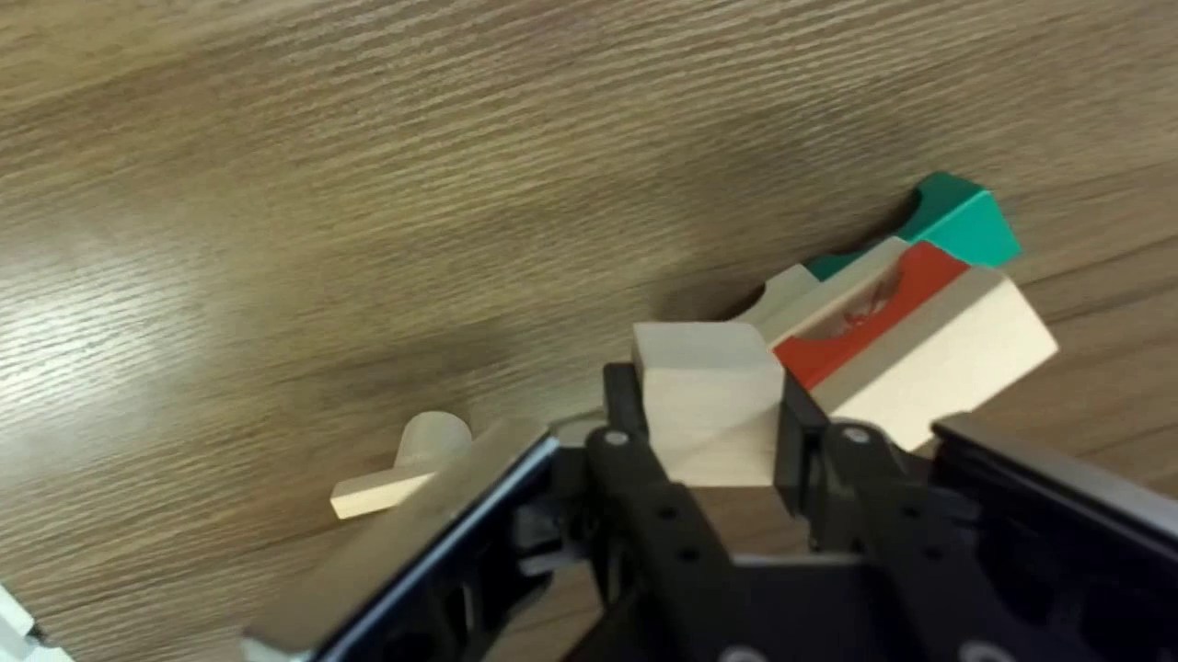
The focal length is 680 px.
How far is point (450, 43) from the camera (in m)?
0.224
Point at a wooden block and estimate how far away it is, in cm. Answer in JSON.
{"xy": [710, 370], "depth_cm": 14.4}
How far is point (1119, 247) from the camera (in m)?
0.272
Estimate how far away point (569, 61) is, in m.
0.228
